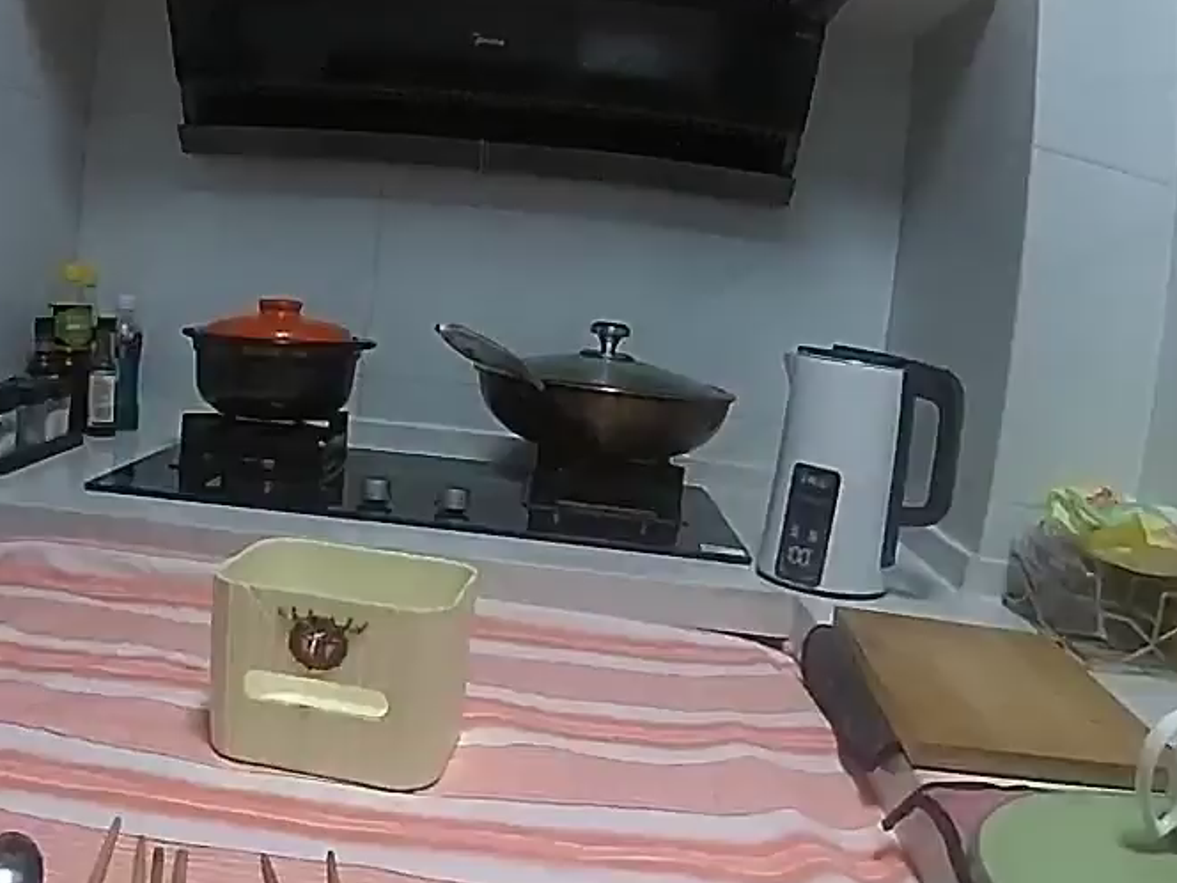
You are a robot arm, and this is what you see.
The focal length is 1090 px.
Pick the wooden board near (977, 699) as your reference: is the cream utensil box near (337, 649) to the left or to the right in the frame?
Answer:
left
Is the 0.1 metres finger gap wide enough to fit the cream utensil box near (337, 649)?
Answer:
no
